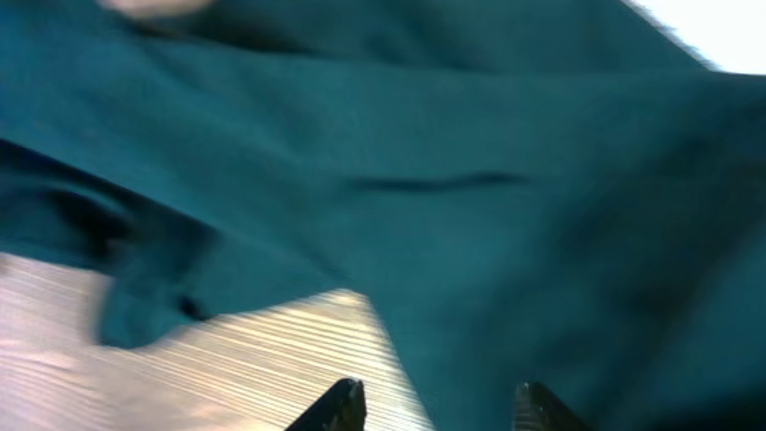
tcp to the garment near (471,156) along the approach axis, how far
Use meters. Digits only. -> 0.136
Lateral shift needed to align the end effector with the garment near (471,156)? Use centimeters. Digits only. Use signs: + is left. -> -1.5
